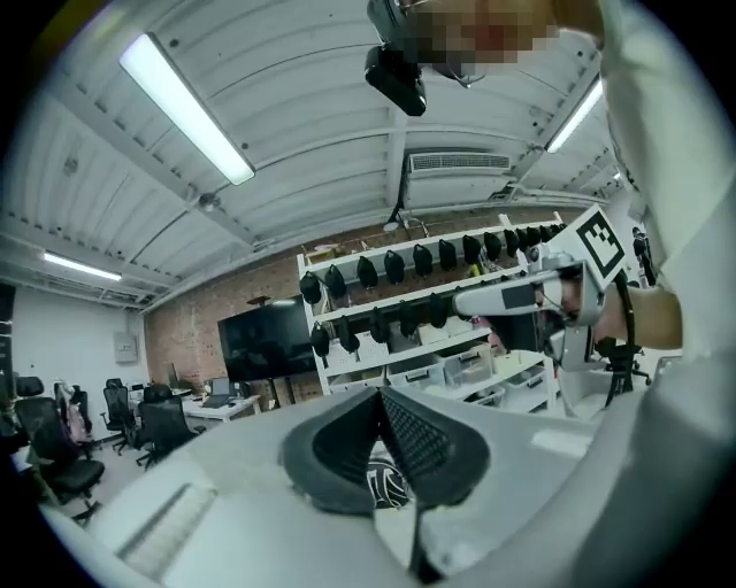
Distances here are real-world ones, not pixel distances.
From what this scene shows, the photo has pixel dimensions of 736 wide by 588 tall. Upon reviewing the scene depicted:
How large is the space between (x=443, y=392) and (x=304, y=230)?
7.292ft

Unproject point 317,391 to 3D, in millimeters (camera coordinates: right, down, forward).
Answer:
(-617, 1093, 1813)

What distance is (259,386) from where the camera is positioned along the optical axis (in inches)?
70.72

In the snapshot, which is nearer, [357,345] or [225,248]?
[357,345]

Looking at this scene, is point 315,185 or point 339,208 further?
point 339,208

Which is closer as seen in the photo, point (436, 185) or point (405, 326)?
point (405, 326)

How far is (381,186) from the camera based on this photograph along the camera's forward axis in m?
1.899

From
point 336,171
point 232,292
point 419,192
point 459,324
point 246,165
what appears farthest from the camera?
point 232,292

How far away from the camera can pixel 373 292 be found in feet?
6.241

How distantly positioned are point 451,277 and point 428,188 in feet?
3.346

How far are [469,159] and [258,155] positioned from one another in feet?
6.639

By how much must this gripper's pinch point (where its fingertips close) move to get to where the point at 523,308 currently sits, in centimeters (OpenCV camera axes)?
(12.9, -4.3, 1.7)

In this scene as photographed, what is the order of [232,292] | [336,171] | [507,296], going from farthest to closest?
[232,292], [336,171], [507,296]

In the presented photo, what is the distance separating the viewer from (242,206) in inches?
62.04

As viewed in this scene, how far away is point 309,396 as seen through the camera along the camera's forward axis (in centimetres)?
180.8

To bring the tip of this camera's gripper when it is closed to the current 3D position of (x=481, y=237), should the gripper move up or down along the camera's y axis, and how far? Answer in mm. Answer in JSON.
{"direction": "up", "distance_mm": 586}

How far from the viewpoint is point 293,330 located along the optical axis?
1497 mm

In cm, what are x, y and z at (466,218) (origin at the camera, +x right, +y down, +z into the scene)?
(127.5, -105.2, 205.2)

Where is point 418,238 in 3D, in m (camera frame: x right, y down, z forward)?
(0.566, -0.712, 2.011)

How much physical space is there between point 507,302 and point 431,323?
46.95 inches

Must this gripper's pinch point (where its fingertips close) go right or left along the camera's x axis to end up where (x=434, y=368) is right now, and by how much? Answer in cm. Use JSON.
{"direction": "right", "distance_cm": 43.5}

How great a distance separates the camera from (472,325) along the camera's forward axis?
1.318 metres

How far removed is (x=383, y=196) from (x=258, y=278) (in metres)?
1.980

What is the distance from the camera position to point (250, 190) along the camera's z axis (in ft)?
4.673

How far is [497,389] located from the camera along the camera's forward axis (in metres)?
1.159

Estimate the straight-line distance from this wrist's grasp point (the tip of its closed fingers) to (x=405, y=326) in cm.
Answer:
116.1

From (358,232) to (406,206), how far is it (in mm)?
673
